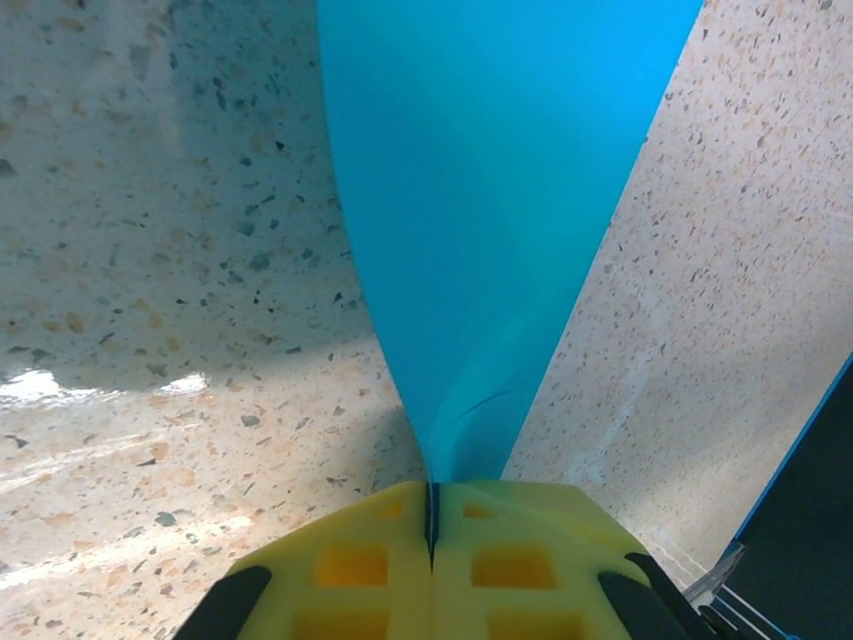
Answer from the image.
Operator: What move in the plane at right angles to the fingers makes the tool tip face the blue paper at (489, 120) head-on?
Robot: The offset is 1.1 cm right and 6.1 cm up.
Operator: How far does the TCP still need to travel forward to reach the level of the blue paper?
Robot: Around 4.5 cm forward.
